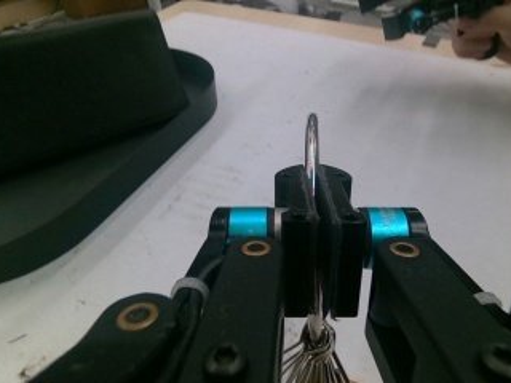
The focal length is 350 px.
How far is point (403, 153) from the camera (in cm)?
30.2
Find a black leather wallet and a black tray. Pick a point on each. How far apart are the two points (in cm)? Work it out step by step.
Black leather wallet: at (55, 90), depth: about 27.6 cm
Black tray: at (16, 219), depth: about 24.7 cm
Offset across the image: about 10.2 cm
Depth offset = 27.6 - 24.7 = 2.9 cm
Total distance = sqrt(offset across the image^2 + depth offset^2) = sqrt(10.2^2 + 2.9^2) = 10.6 cm
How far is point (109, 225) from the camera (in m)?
0.244
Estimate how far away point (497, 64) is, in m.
0.430
